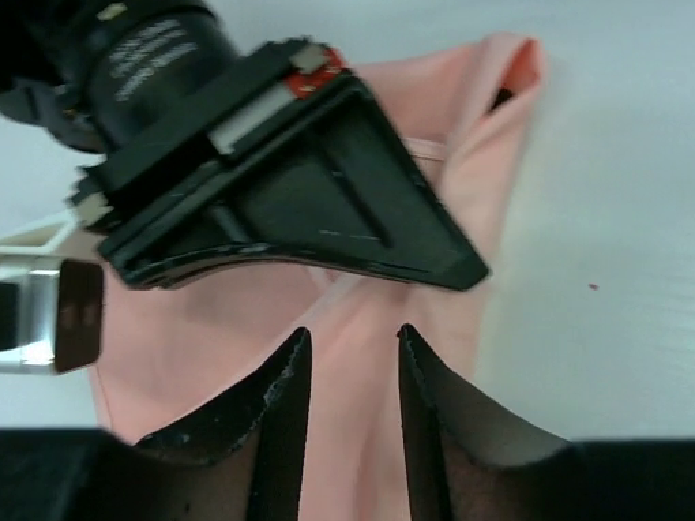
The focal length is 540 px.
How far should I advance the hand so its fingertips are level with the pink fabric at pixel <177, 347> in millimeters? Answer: 76 millimetres
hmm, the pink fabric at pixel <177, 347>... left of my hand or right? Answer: left
